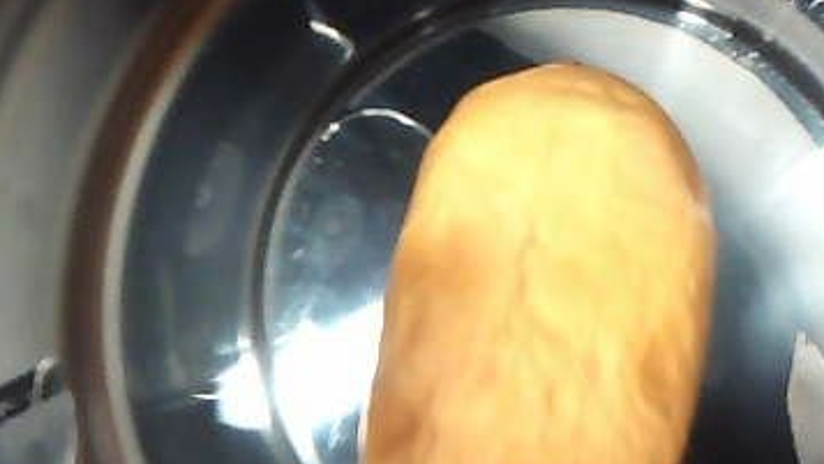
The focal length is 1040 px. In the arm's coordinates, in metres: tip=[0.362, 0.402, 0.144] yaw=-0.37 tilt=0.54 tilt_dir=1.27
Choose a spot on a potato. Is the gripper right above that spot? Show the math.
Potato: at (543, 356)
Spot straight below the gripper: (444, 388)
Gap right in the image: about 0.014 m
Gap up in the image: about 0.004 m
Image right, in the arm's axes = (cos(yaw), sin(yaw)) = (cos(-0.37), sin(-0.37)) = (0.932, -0.362)
Image up, in the arm's axes = (-sin(yaw), cos(yaw)) = (0.362, 0.932)
Move = gap right * image right + gap up * image up = 0.014 * (0.932, -0.362) + 0.004 * (0.362, 0.932) = (0.014, -0.001) m
Target = tip + move = (0.362, 0.402) + (0.014, -0.001) = (0.376, 0.401) m
Length of the move = sqrt(0.014^2 + (-0.001)^2) = 0.014 m
Lined up (within 0.02 m)? 0.014 < 0.02, so yes
